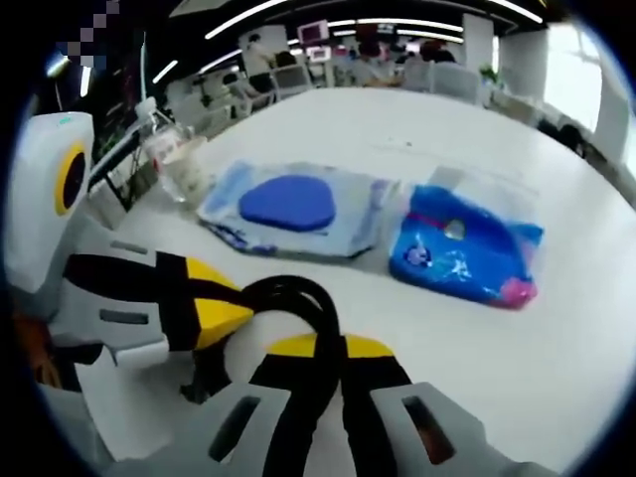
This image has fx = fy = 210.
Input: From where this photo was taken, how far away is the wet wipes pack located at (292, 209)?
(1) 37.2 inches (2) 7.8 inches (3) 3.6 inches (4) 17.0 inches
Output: 2
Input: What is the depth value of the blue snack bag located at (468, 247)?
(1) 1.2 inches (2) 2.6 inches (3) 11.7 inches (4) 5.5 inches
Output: 4
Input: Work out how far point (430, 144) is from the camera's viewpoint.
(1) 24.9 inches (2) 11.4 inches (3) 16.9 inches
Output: 2
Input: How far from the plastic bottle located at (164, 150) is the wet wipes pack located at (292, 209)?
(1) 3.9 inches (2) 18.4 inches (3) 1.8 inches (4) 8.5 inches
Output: 4
